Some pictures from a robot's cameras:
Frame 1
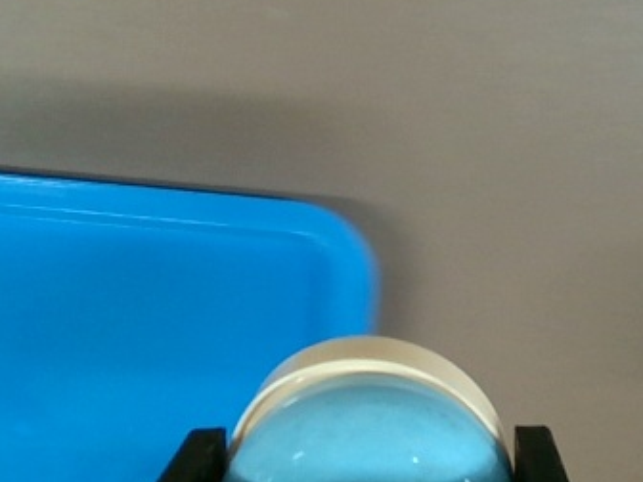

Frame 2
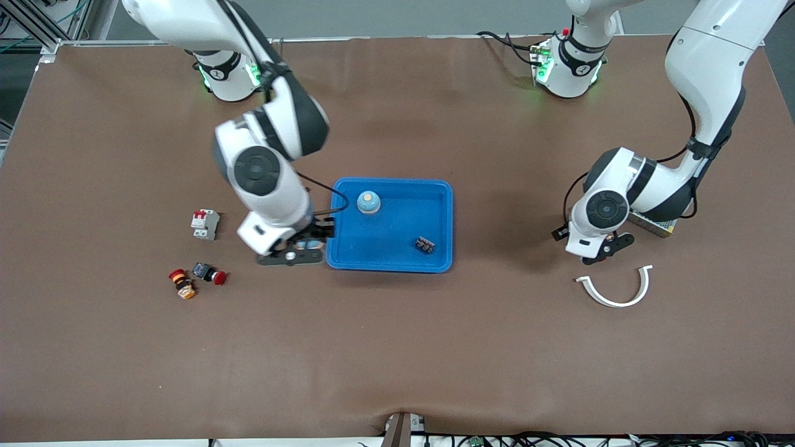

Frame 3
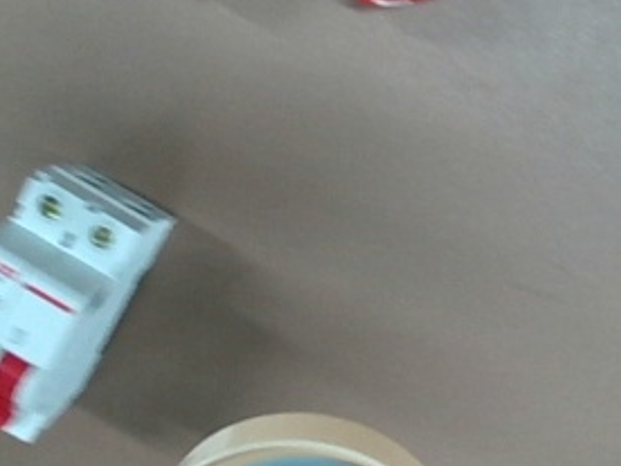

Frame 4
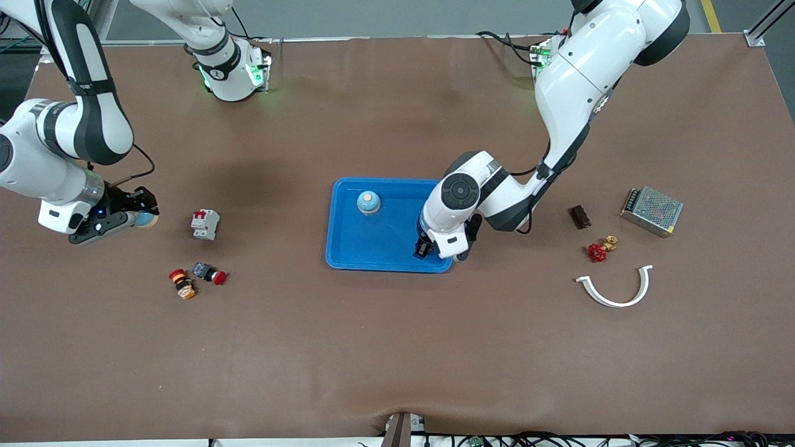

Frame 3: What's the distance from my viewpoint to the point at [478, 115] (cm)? 28
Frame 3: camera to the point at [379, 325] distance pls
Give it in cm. 29
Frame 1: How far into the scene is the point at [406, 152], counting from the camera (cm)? 34
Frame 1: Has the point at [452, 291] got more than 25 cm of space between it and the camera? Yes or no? Yes
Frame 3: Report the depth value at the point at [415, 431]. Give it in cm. 30
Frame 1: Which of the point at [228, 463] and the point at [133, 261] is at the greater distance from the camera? point at [133, 261]
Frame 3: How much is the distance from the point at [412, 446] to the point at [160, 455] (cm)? 9
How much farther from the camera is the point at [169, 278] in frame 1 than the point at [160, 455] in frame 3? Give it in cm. 5
